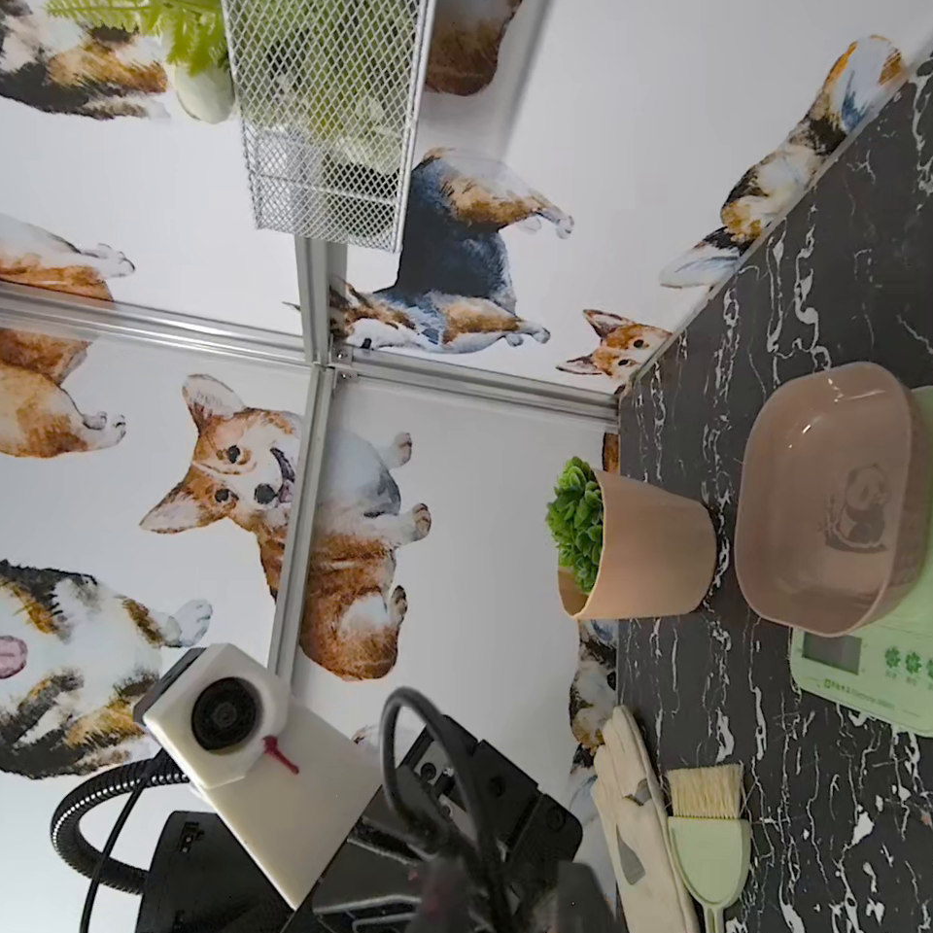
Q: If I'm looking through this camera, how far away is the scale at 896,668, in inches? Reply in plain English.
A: The scale at 896,668 lies at roughly 14.8 in from the camera.
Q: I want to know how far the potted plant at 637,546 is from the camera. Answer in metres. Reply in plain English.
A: Relative to the camera, the potted plant at 637,546 sits at a depth of 0.579 m.
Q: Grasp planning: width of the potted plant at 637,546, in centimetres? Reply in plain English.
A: The true width of the potted plant at 637,546 is 16.0 cm.
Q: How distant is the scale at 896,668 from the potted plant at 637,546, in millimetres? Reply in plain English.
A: The potted plant at 637,546 and the scale at 896,668 sit about 239 mm from each other.
